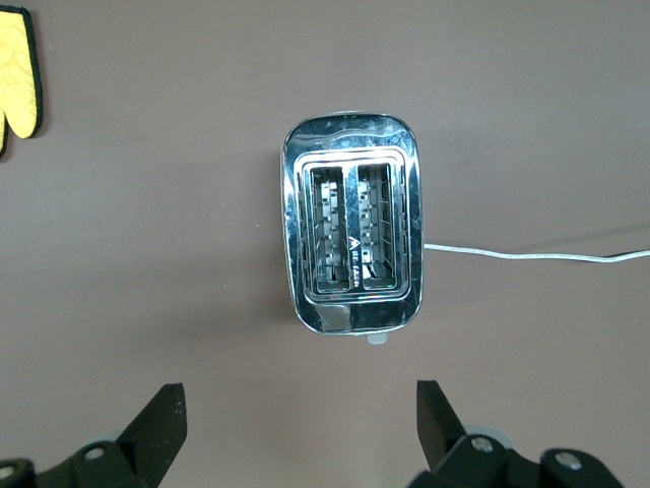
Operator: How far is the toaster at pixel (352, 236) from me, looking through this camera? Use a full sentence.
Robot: The toaster at pixel (352, 236) lies at roughly 0.437 m from the camera.
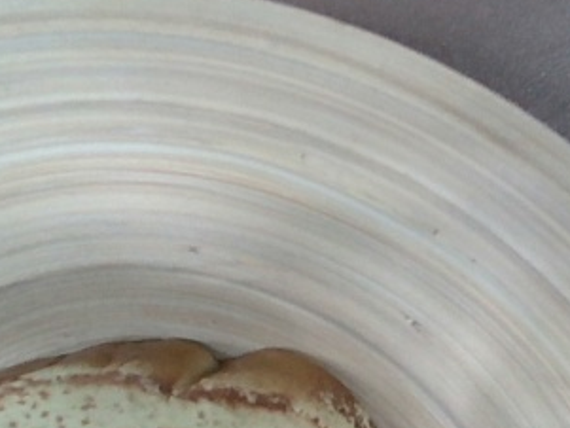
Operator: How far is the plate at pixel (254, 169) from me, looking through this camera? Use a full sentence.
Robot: The plate at pixel (254, 169) lies at roughly 0.146 m from the camera.
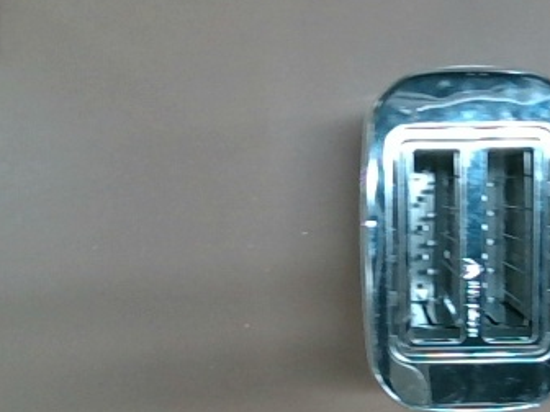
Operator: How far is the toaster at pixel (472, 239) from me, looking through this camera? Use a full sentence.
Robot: The toaster at pixel (472, 239) lies at roughly 0.435 m from the camera.
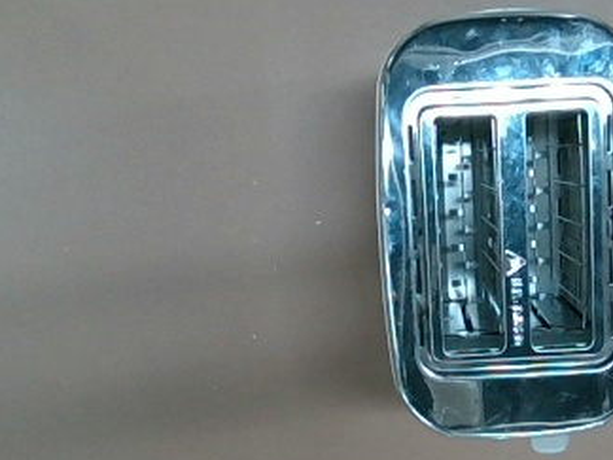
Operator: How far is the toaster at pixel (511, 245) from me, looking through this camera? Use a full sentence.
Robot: The toaster at pixel (511, 245) lies at roughly 0.409 m from the camera.
